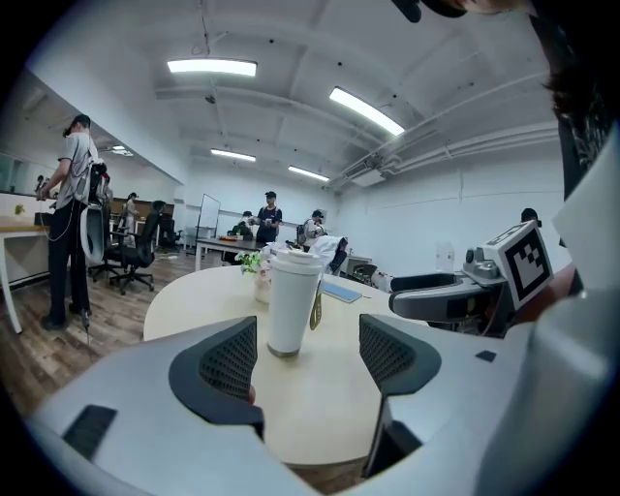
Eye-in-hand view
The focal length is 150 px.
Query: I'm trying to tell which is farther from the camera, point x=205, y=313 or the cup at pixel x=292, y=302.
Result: Point x=205, y=313
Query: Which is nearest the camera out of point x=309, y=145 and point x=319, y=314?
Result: Point x=319, y=314
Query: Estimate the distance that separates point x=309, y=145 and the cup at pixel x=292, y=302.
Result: Roughly 14.8 ft
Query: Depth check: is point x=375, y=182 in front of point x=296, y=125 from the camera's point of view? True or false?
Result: False
